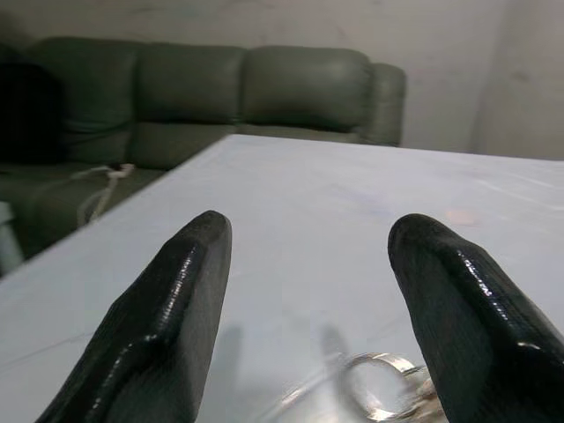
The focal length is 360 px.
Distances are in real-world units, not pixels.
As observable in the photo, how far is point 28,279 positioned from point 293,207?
0.264 m

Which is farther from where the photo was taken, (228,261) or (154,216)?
(154,216)

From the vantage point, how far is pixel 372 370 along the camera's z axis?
0.197 meters

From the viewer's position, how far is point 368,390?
7.22 inches

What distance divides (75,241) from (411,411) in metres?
0.289

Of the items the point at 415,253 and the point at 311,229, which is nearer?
the point at 415,253

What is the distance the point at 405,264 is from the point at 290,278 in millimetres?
195

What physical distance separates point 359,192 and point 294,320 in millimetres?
292

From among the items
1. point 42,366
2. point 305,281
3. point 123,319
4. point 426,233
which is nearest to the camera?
point 123,319

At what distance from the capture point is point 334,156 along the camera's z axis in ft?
2.544

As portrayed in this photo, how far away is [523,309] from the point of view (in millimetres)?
61

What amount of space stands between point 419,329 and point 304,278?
20.1cm

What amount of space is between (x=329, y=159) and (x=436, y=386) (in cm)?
68.6

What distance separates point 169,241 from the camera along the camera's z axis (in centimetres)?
7.6

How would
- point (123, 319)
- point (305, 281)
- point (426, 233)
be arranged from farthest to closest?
point (305, 281), point (426, 233), point (123, 319)

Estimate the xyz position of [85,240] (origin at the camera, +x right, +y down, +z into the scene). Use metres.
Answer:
(-0.174, 0.029, 0.315)

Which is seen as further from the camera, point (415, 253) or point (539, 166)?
point (539, 166)

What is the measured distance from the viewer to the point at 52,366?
18.7 cm

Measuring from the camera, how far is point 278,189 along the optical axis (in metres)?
0.483

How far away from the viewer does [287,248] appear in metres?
0.329

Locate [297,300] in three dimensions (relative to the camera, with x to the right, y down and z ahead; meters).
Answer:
(0.011, 0.067, 0.254)

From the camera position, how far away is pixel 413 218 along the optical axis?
99 millimetres

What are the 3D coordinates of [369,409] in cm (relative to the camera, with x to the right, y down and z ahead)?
(4.2, 9.8, 17.3)
